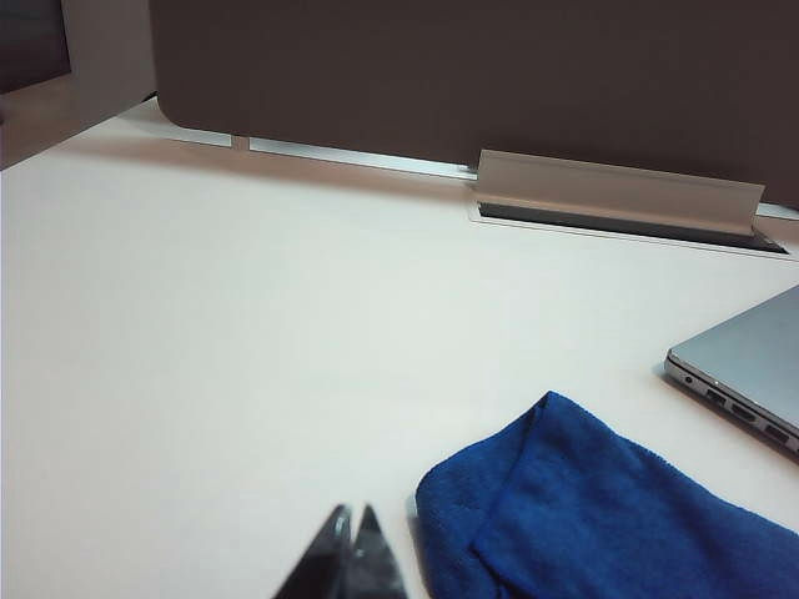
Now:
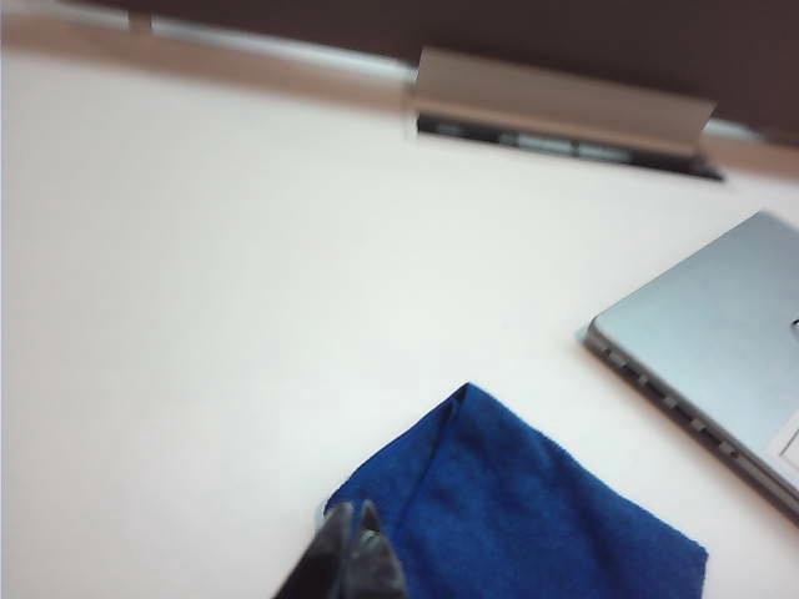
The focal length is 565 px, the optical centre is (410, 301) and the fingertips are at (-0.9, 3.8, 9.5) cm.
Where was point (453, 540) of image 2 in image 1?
[547, 526]
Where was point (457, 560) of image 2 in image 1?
[553, 543]
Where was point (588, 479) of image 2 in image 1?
[683, 479]
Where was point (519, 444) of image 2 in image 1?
[607, 446]
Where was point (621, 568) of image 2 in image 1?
[730, 558]
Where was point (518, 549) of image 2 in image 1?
[617, 539]
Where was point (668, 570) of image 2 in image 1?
[782, 561]
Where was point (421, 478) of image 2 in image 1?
[509, 475]
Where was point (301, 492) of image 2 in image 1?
[389, 485]
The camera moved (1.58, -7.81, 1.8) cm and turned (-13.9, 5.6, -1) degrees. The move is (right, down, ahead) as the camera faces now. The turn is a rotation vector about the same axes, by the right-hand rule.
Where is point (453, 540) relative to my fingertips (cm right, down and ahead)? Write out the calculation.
Match in image 1: (547, 526)
Lens distortion: small
With the camera's turn undone = (547, 526) rotated by (13.9, -5.6, 1) degrees = (480, 378)
Shift in y = 378 - 540 = -162 px
Pixels from centre = 378 - 301 = 77 px
Depth = (focal length * move down - pixels from centre * move ahead) / shift = (565 * (-7.81) - 77 * 1.8) / (-162) = (-4412.65 - 138.6) / (-162) = -4551.25 / (-162) = 28.1 cm
Right of the camera = (x - centre x) * depth / focal length = (453 - 410) * 28.1 / 565 = 2.1 cm
Down from the camera = (y - centre y) * depth / focal length = (540 - 301) * 28.1 / 565 = 11.9 cm
Offset = (right, down, depth) - fingertips = (2.1, 11.9, 28.1) - (-0.9, 3.8, 9.5) = (3.0, 8.1, 18.6) cm
If I closed now, would that point be between the fingertips? no
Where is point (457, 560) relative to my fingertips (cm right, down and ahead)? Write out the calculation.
Match in image 1: (553, 543)
Lens distortion: small
With the camera's turn undone = (553, 543) rotated by (13.9, -5.6, 1) degrees = (485, 392)
Shift in y = 392 - 560 = -168 px
Pixels from centre = 392 - 301 = 91 px
Depth = (focal length * move down - pixels from centre * move ahead) / shift = (565 * (-7.81) - 91 * 1.8) / (-168) = (-4412.65 - 163.8) / (-168) = -4576.45 / (-168) = 27.2 cm
Right of the camera = (x - centre x) * depth / focal length = (457 - 410) * 27.2 / 565 = 2.3 cm
Down from the camera = (y - centre y) * depth / focal length = (560 - 301) * 27.2 / 565 = 12.5 cm
Offset = (right, down, depth) - fingertips = (2.3, 12.5, 27.2) - (-0.9, 3.8, 9.5) = (3.2, 8.7, 17.7) cm
If I closed now, would that point be between the fingertips? no
